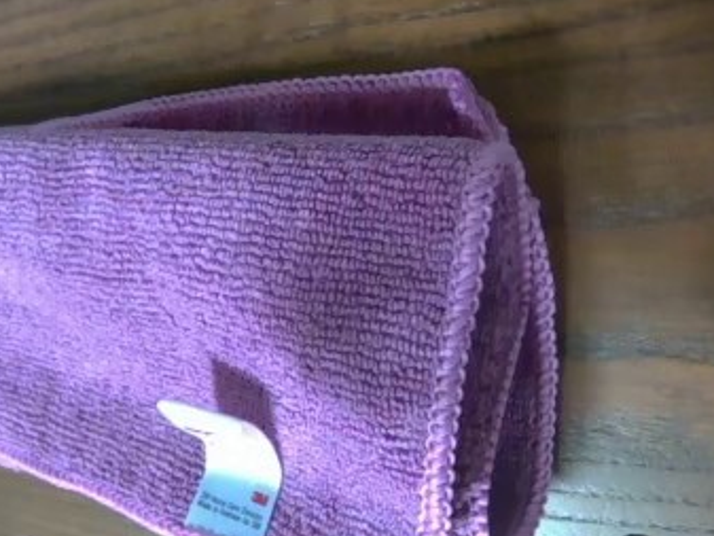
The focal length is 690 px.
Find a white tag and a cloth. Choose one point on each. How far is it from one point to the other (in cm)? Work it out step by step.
White tag: at (229, 513), depth ~ 14.3 cm
Cloth: at (253, 253), depth ~ 12.4 cm
Offset in the image plane ~ 5.2 cm
Depth offset = 14.3 - 12.4 = 1.9 cm
Distance = sqrt(offset in the image plane**2 + depth offset**2) = sqrt(5.2**2 + 1.9**2) = 5.5 cm
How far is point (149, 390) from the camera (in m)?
0.163
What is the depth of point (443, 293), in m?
0.106
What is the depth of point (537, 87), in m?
0.130
